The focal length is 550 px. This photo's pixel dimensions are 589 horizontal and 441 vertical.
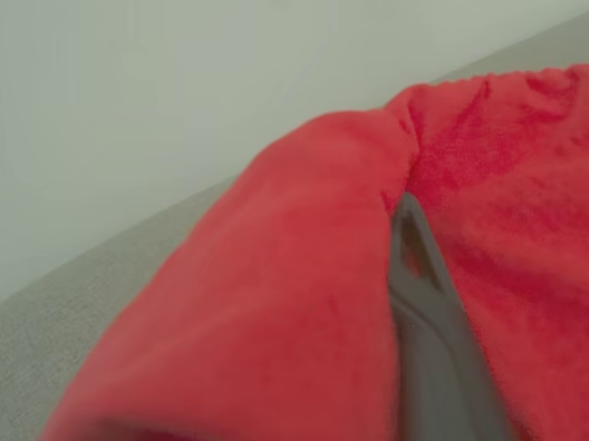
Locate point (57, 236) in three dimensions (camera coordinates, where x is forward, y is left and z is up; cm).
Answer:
(46.8, 18.2, -1.2)

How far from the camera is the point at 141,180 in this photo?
48.4 cm

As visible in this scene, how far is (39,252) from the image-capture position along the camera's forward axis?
0.465 m

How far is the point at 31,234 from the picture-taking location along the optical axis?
457 mm

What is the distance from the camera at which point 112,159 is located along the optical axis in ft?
1.526

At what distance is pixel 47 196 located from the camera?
1.482 ft

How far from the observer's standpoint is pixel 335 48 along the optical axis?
1.731ft

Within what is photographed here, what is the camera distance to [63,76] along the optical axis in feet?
1.386

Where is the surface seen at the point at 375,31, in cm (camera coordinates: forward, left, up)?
(54.2, -8.1, 19.2)

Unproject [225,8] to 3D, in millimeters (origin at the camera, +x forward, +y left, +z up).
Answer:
(459, 56, 175)

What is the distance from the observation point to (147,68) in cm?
44.9

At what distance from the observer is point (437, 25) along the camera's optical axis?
0.578m

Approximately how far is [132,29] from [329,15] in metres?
0.179

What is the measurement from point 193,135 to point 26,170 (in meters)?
0.126
